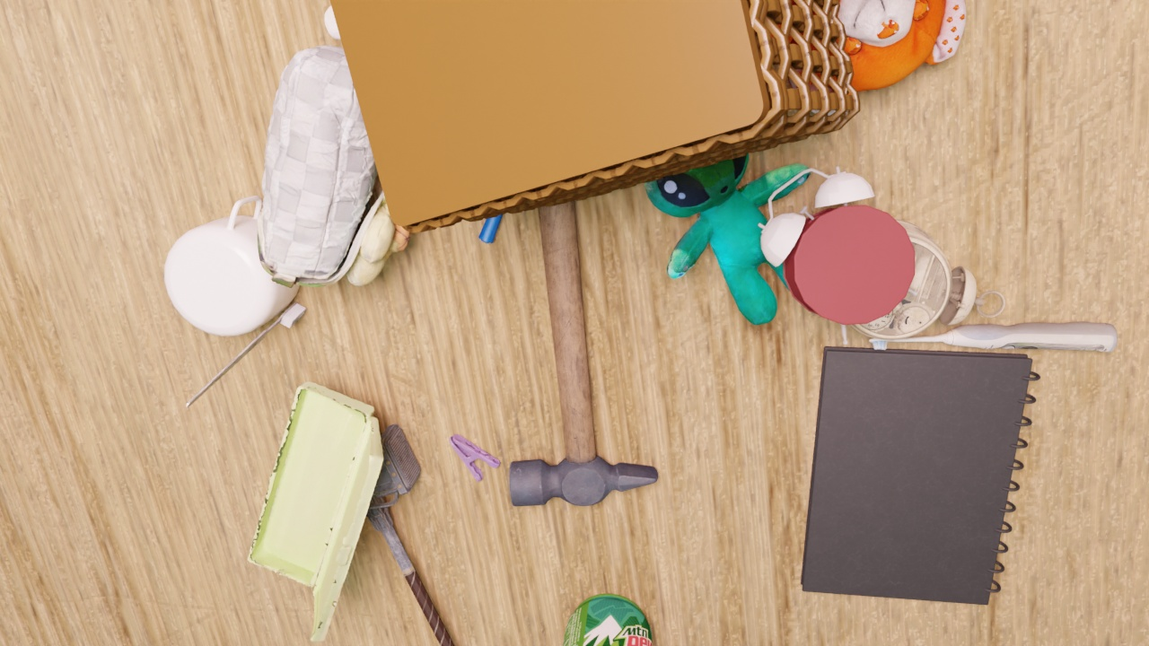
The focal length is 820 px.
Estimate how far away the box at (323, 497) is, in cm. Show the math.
Edges: (376, 416), (312, 641)
True span ≈ 19.8 cm
Span in the image = √((376 - 312)² + (641 - 416)²) = 234 px
Depth = focal length × true span / span in the image = 820 × 19.8 / 234 = 69.4 cm
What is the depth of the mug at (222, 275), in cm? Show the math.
Edges: (204, 224), (251, 331)
True span ≈ 9.7 cm
Span in the image = √((251 - 204)² + (331 - 224)²) = 117 px
Depth = focal length × true span / span in the image = 820 × 9.7 / 117 = 68.0 cm
